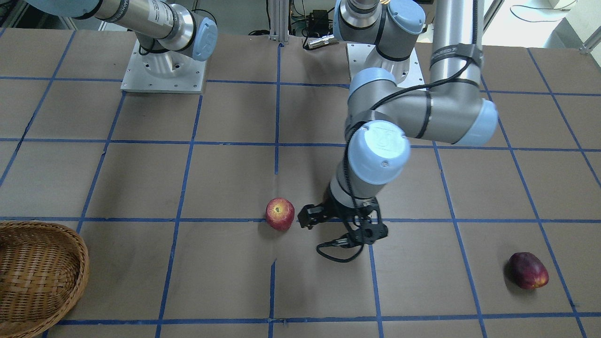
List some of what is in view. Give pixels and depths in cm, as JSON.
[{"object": "aluminium frame post", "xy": [279, 9], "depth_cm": 108.8}, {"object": "black power adapter", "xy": [318, 19], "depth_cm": 221.9}]
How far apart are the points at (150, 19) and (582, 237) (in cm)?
120.3
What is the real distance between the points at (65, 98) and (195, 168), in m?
0.506
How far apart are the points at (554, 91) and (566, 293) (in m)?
0.712
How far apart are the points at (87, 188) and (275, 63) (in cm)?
69.5
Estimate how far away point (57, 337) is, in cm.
69.7
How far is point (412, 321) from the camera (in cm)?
74.8
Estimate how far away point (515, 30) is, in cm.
260.3
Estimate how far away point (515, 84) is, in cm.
114.8
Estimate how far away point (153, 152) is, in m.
0.939
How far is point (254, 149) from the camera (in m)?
0.959
